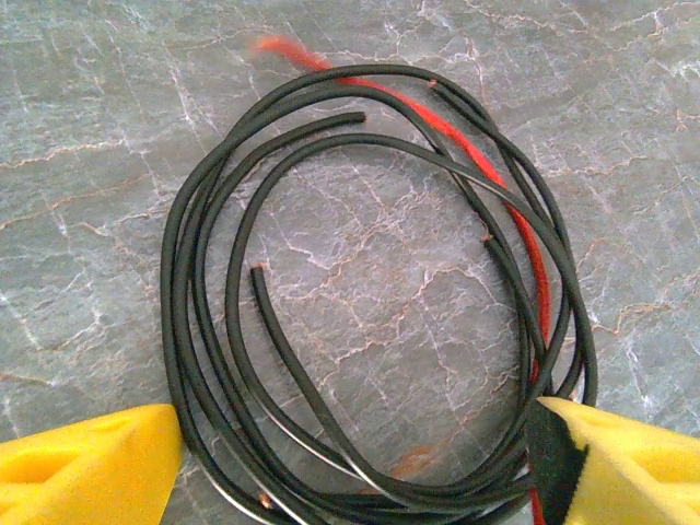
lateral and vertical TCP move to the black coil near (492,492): Right by 0.04 m; down by 0.03 m.
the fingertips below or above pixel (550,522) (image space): Above.
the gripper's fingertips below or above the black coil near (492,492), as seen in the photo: Above.
